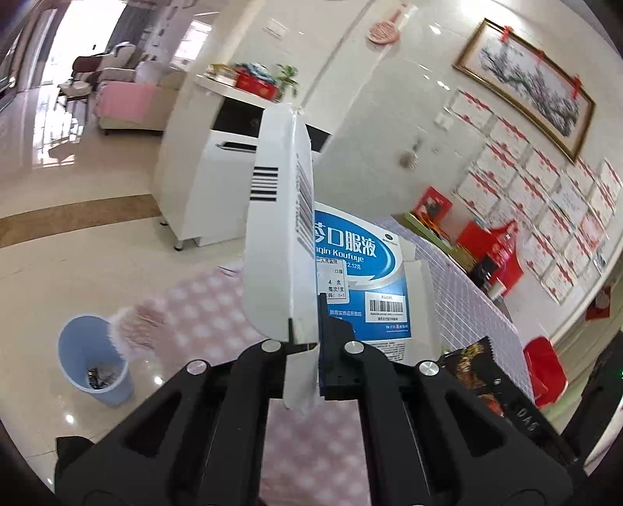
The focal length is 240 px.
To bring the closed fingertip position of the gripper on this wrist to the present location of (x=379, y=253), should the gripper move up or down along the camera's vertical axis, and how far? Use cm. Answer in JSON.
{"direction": "up", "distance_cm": 2.4}

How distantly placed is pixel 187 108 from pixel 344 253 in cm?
118.3

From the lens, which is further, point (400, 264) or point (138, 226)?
point (138, 226)

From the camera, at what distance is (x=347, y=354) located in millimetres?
76

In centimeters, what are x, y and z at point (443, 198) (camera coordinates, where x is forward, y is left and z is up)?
(116.5, -70.9, 22.6)

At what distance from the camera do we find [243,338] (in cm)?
22.4

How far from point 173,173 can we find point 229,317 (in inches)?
44.17

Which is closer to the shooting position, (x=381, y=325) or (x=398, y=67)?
(x=381, y=325)

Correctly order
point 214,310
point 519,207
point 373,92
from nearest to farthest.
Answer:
1. point 214,310
2. point 519,207
3. point 373,92

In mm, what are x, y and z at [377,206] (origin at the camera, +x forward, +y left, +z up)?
(1463, -401, 208)

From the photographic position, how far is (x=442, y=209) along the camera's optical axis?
3.863 feet

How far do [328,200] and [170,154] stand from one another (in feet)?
3.452

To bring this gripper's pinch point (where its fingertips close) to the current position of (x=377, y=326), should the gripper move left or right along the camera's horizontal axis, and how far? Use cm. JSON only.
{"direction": "right", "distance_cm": 4.6}

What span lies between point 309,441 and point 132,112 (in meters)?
2.763

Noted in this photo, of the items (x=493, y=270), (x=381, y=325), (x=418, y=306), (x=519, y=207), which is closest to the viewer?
(x=381, y=325)

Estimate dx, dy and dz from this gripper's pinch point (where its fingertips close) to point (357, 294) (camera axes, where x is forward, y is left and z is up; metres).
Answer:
(0.029, -0.030, -0.002)

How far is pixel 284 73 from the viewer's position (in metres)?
1.121

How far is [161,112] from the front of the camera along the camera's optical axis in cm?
191.4

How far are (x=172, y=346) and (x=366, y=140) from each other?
4.982ft

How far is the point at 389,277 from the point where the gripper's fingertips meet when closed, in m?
0.079

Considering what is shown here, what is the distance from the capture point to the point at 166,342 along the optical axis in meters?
0.189

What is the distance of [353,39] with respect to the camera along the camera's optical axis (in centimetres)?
124.9

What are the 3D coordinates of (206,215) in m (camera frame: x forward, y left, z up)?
(1.162, 0.557, 0.128)

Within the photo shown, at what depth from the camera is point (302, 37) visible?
108.3cm

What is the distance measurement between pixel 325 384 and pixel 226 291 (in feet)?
0.716

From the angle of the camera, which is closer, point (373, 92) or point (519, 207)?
point (519, 207)

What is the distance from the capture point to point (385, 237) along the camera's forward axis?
197mm
